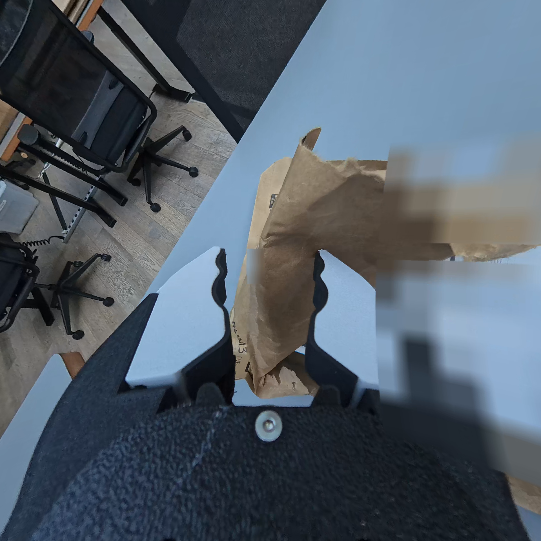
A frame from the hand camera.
(1) Depth estimate for the point at <77, 331>, please. [inches] Roughly is fine.
Solution: Approximately 69 inches.
(2) Depth estimate for the grey table at <410, 73>, please. [inches] Roughly is fine.
Solution: Approximately 15 inches.
(3) Depth estimate for the crumpled brown paper bag at <316, 210>, please. [inches] Roughly is fine.
Solution: Approximately 4 inches.
(4) Depth estimate for the point at <226, 106>, please. [inches] Roughly is fine.
Solution: Approximately 21 inches.
